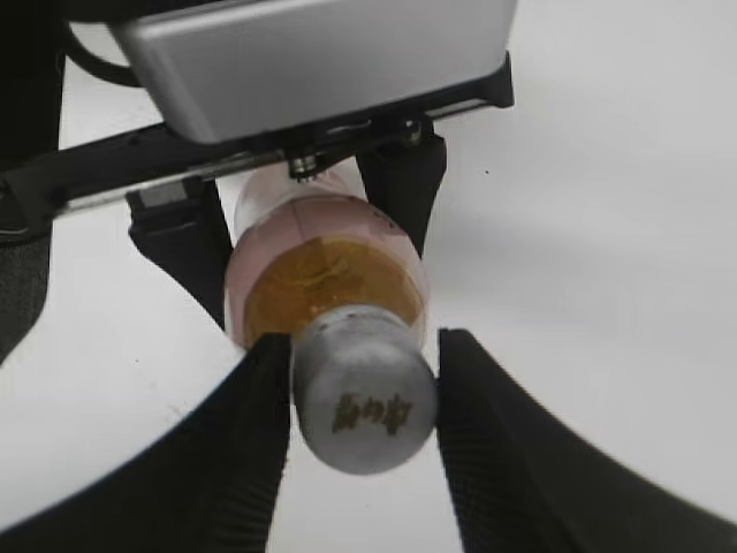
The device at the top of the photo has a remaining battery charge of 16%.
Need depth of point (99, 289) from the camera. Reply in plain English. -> The picture puts point (99, 289) at a depth of 308mm.
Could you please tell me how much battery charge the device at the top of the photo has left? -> The device at the top has 16% of its battery charge left.
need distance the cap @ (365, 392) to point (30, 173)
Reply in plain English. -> Going straight from the cap @ (365, 392) to point (30, 173) covers 124mm.
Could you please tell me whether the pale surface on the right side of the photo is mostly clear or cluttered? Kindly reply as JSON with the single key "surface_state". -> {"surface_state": "mostly clear"}
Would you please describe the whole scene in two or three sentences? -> A rounded item with a pink body, an orange-gold section and a shiny grey end is in the middle of the view, above a plain pale surface. Black jaws attached to a grey and black device sit on either side of its pink part, and two blurry dark fingers reach in from the bottom on either side of its grey end. A dark area is visible along the left edge.
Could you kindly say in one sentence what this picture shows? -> The picture shows a pink, orange-gold and grey rounded item between two pairs of dark gripper fingers, against a pale background.
